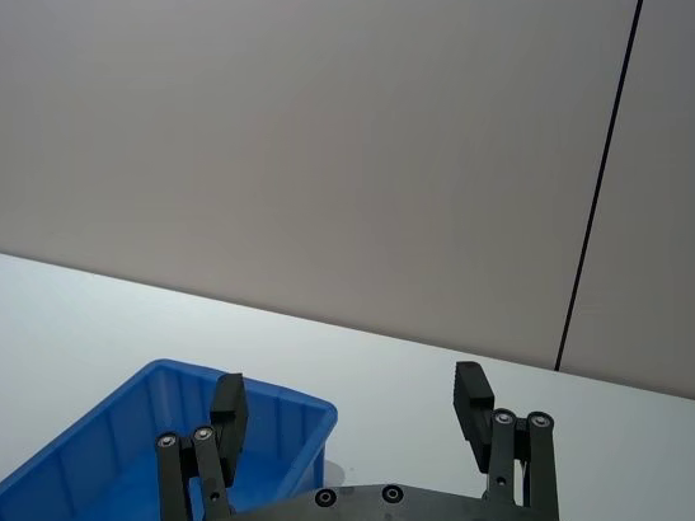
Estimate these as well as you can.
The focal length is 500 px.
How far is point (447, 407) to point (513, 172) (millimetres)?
approx 244 mm
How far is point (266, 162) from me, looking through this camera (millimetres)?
That's 593 mm.
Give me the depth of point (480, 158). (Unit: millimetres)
That's 509 mm.
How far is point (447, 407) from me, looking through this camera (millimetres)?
I'd estimate 501 mm.
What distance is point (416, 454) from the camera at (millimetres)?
Looks like 446 mm.
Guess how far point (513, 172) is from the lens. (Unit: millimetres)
About 503 mm.
